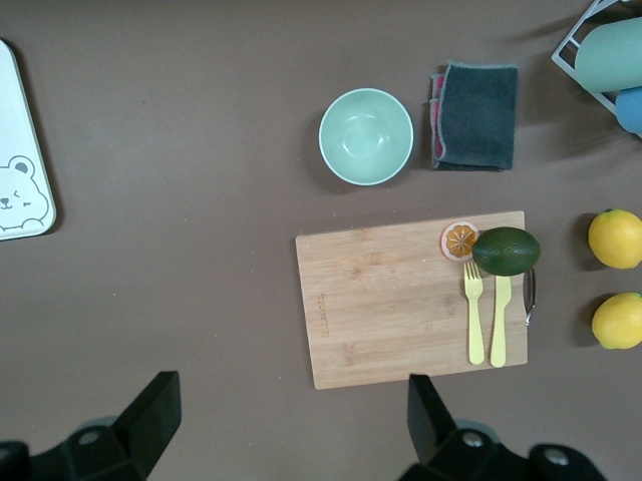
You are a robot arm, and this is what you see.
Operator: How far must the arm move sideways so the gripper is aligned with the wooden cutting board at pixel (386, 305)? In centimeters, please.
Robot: right by 10.7
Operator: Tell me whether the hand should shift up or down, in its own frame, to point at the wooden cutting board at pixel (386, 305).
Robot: down
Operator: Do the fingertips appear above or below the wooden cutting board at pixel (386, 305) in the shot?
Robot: Below.
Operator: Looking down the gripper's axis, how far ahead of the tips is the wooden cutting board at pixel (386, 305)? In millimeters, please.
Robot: 397
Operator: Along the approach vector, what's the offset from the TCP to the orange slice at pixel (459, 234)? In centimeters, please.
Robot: 38.8
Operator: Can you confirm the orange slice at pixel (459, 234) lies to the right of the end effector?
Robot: Yep.
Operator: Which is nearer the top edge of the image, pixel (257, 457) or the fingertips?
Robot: The fingertips.
